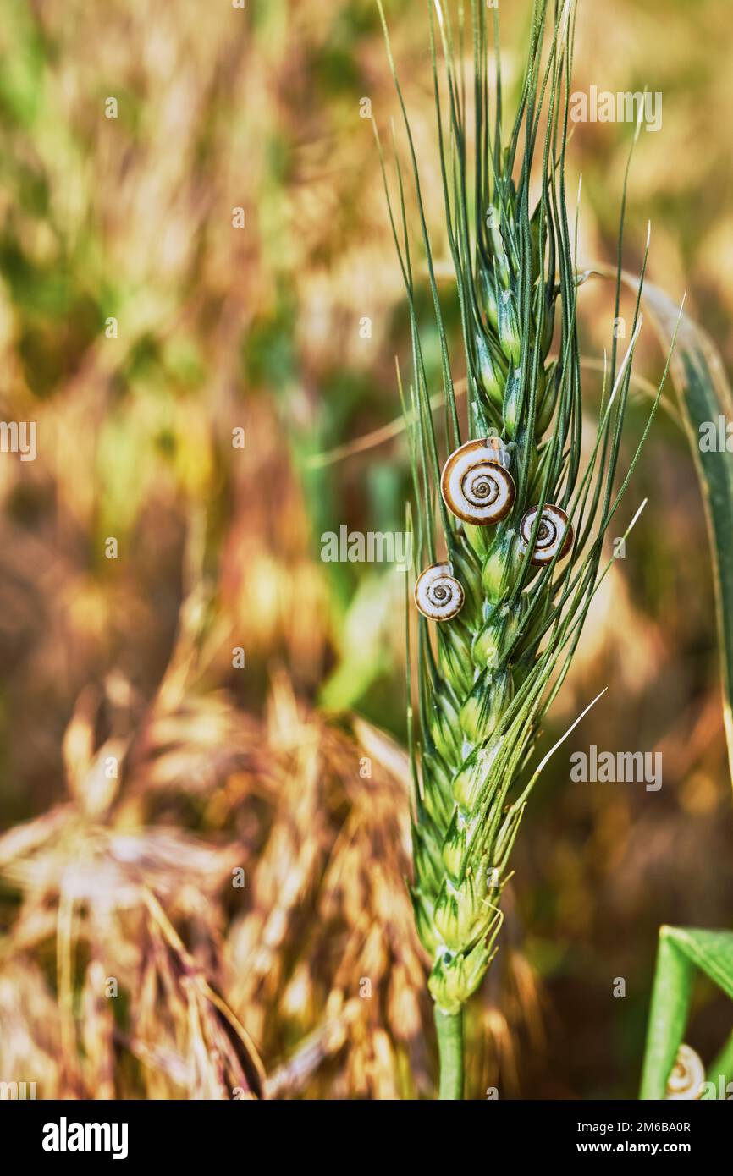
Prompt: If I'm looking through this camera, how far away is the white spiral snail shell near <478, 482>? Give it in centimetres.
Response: 13.2

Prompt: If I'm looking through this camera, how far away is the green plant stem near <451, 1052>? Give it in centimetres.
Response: 14.8

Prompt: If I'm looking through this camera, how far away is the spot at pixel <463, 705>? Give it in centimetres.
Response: 14.4

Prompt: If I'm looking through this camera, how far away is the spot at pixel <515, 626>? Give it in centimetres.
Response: 13.9

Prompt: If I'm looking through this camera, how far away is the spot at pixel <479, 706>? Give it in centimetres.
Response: 14.1

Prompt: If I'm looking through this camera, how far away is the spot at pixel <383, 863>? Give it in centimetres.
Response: 20.2

